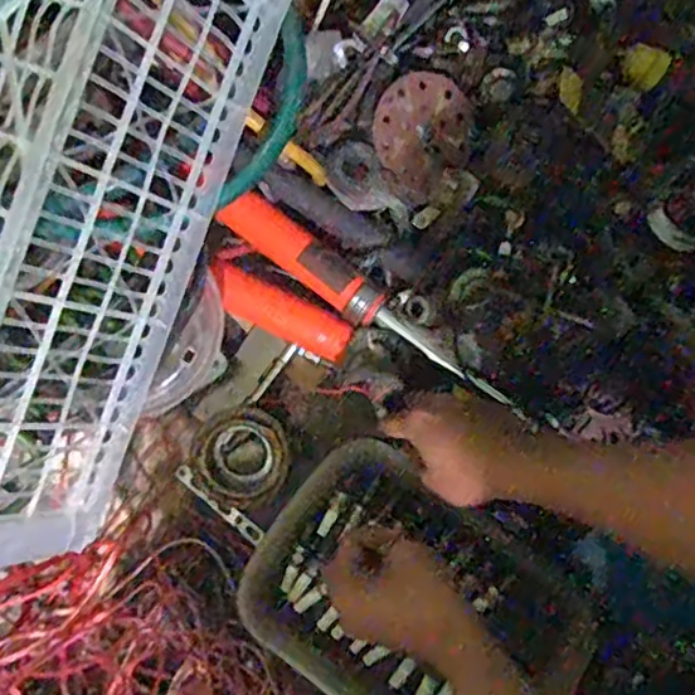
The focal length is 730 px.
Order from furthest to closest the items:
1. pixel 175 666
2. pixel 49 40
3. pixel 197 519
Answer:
pixel 197 519
pixel 175 666
pixel 49 40

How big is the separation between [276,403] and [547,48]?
0.371 meters

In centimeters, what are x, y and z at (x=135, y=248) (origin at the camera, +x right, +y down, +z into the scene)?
(-13.2, -6.2, 45.6)

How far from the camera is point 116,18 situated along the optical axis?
38.2 centimetres

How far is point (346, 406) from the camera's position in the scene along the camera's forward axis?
0.614 meters

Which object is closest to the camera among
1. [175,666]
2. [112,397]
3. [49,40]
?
[49,40]

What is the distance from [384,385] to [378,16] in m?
0.311

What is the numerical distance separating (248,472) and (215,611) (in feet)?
0.369

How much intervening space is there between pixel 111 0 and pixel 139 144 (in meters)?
0.081

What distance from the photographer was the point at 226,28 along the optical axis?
45.3cm

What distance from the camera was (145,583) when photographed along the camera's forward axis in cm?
57.4

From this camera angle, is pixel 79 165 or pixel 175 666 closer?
pixel 79 165

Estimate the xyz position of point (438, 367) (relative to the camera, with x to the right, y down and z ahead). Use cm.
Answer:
(7.6, 1.6, 60.5)

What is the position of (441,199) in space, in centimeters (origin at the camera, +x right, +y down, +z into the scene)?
(7.6, -12.0, 59.2)

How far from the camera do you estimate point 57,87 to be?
0.383m

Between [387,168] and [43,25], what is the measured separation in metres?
0.278

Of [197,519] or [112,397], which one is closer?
[112,397]

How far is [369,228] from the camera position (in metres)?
0.605

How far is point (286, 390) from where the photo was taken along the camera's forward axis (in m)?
0.627

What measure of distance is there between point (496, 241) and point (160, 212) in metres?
0.278

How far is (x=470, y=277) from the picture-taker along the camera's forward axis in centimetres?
60.3

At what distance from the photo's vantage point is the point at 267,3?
467 millimetres
